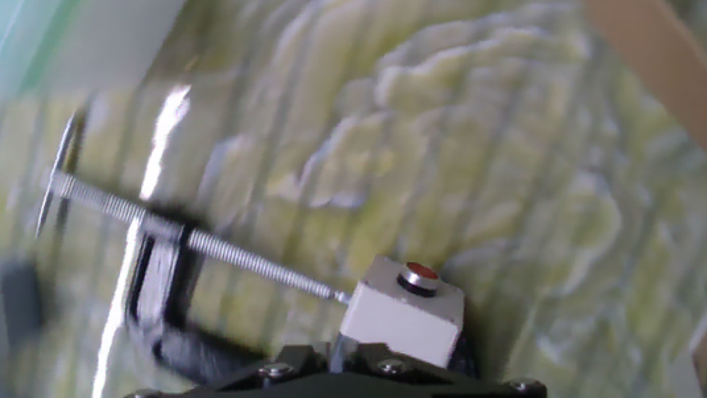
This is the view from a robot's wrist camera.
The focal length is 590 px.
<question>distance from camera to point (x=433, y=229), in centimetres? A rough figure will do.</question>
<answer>45 centimetres</answer>
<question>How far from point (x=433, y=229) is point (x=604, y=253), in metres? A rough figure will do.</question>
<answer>0.12 metres</answer>
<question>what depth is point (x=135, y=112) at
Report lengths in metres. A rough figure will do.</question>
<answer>0.48 metres</answer>
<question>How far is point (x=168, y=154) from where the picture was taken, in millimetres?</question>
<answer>477 millimetres</answer>
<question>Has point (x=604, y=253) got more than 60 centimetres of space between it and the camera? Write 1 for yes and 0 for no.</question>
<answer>0</answer>
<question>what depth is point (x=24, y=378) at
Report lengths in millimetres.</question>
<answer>545 millimetres</answer>
